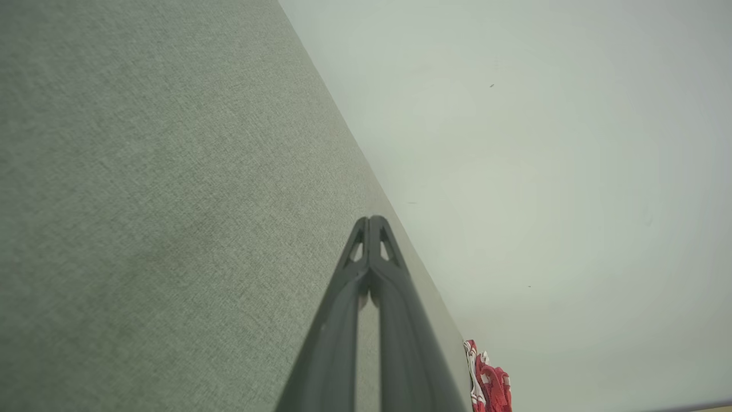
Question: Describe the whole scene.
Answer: A closed, dark grey gripper points up from the bottom of the view in front of a grey-green, fabric-textured surface. A plain, pale surface with a few small marks fills the right side, and a crumpled red and white cloth item is partly visible near the bottom right.

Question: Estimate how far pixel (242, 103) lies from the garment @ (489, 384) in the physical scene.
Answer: 73.2 cm

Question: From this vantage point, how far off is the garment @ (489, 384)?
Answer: 62.7 cm

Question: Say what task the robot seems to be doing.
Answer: Unclear, possibly handling fabric

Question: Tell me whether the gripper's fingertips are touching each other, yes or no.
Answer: Yes, they look closed together

